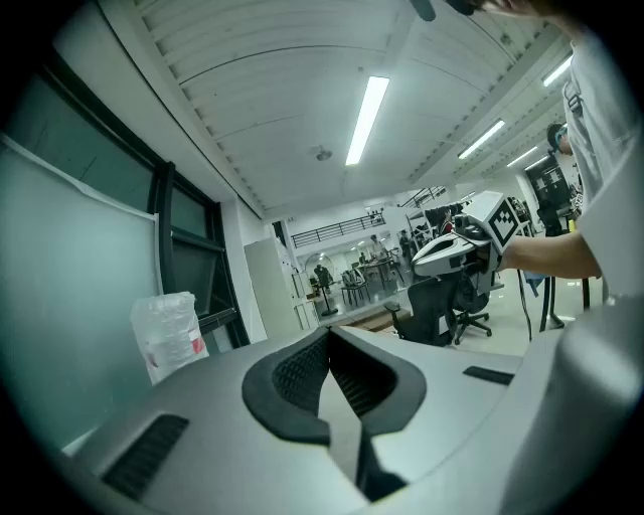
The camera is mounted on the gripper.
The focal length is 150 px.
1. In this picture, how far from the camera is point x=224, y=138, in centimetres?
Close to 122.3 centimetres.
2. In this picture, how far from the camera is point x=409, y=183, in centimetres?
Close to 324.7 centimetres.
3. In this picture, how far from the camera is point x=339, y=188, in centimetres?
Close to 312.6 centimetres.
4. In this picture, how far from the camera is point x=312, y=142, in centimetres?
Close to 172.7 centimetres.
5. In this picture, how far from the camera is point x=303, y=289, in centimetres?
Close to 258.4 centimetres.
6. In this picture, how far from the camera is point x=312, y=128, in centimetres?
Close to 149.8 centimetres.
